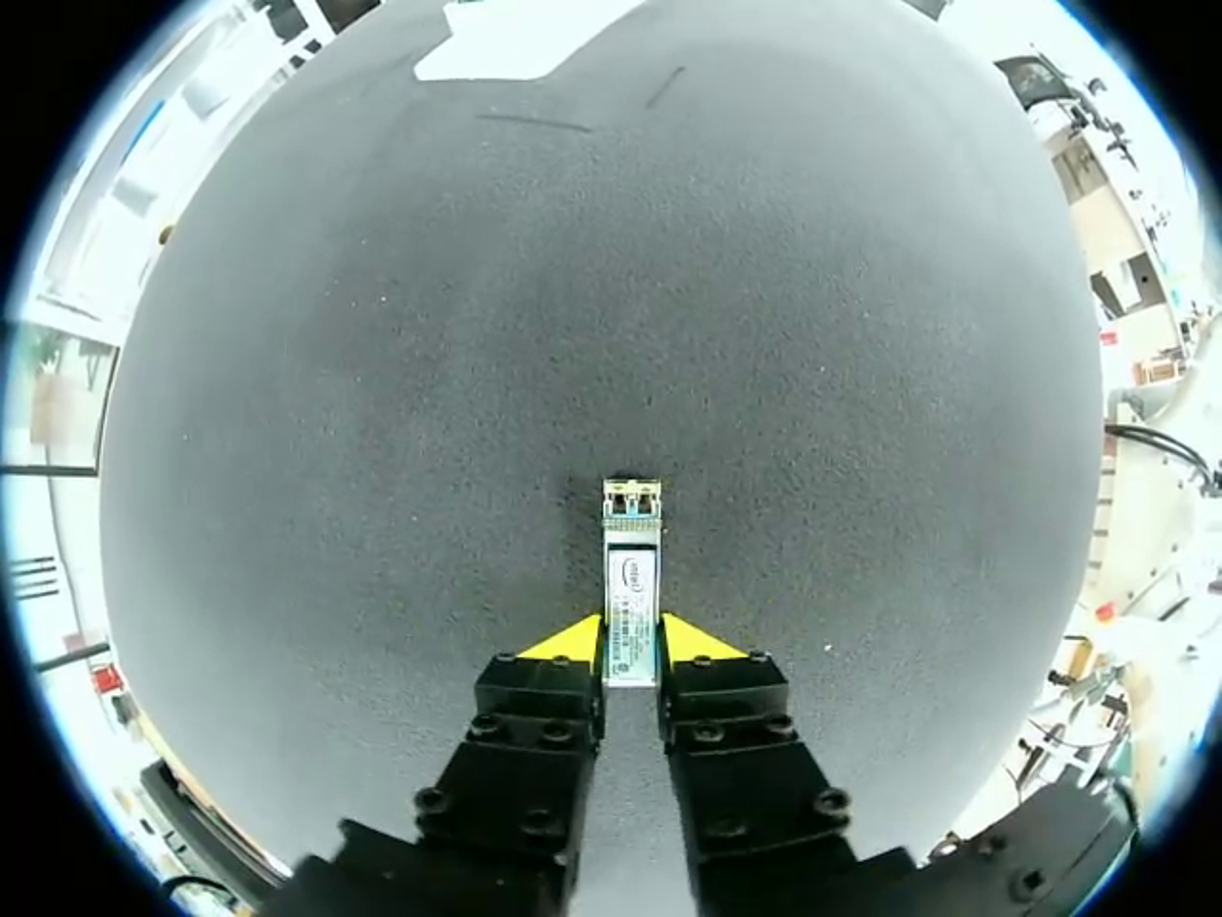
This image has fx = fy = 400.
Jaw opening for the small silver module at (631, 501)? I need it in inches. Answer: 0.5
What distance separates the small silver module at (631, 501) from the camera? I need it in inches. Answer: 4.0
